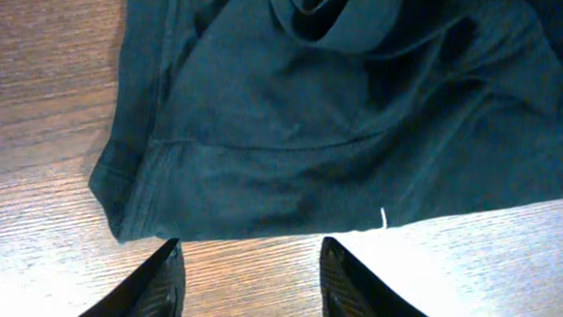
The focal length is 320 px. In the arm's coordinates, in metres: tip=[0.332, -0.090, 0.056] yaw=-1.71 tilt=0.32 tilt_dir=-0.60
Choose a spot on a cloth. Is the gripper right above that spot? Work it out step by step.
Cloth: pixel (340, 92)
Where the gripper would land: (233, 187)
Error right in the picture ~ 0.055 m
Error up in the picture ~ 0.048 m
Picture right, in the arm's axes = (cos(yaw), sin(yaw)) = (cos(-1.71), sin(-1.71)) = (-0.139, -0.990)
Picture up, in the arm's axes = (-sin(yaw), cos(yaw)) = (0.990, -0.139)
Move = error right * picture right + error up * picture up = 0.055 * (-0.139, -0.990) + 0.048 * (0.990, -0.139) = (0.040, -0.061) m
Target = tip + move = (0.332, -0.090) + (0.040, -0.061) = (0.372, -0.151) m
Length of the move = sqrt(0.040**2 + (-0.061)**2) = 0.073 m
Lined up (within 0.02 m)? 0.073 >= 0.02, so no
